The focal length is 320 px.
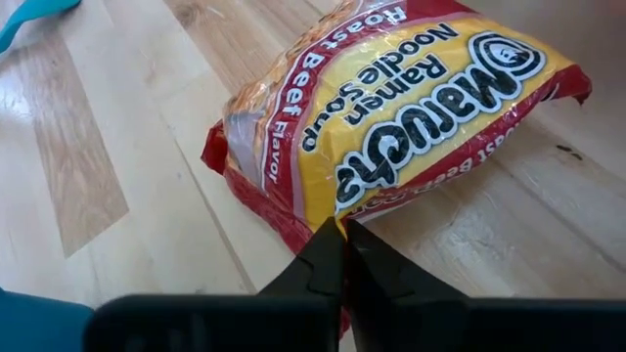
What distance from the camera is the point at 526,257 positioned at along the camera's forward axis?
4.82 inches

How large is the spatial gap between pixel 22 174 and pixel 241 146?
19.5 cm

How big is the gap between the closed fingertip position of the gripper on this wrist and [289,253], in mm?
48

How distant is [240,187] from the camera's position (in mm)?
143

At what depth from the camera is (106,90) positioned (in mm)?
228

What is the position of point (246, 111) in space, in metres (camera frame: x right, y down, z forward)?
(-0.027, -0.026, 0.128)

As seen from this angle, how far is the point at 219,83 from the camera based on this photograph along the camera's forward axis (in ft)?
0.66

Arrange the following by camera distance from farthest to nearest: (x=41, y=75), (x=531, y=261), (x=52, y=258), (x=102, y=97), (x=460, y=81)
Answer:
(x=41, y=75), (x=102, y=97), (x=52, y=258), (x=531, y=261), (x=460, y=81)

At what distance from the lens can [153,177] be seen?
187 mm

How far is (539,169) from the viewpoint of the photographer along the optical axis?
0.13m

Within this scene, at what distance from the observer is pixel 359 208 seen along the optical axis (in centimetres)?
9.4

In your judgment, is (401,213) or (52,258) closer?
(401,213)

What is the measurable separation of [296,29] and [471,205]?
146 mm

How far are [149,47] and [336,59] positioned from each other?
0.18 meters

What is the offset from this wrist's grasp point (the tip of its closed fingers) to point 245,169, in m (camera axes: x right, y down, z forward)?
(-0.039, -0.022, 0.023)

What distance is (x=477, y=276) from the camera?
4.90 inches

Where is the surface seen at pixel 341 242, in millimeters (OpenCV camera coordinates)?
(8, 17, 85)

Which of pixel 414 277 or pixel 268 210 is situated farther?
pixel 268 210

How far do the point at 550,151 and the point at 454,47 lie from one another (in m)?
0.07

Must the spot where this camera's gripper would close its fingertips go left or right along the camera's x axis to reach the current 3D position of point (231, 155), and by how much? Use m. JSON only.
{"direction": "left", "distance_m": 0.046}

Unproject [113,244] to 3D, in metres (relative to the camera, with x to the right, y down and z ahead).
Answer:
(-0.111, 0.038, 0.176)

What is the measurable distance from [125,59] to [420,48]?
22.3cm

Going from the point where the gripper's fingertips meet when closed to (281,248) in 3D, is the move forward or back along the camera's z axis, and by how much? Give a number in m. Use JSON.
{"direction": "forward", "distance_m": 0.041}

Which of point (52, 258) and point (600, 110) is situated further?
point (52, 258)

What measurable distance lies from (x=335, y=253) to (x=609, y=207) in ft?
0.39

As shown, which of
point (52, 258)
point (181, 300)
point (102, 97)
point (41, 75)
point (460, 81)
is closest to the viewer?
point (181, 300)

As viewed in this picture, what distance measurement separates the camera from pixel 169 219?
0.17m
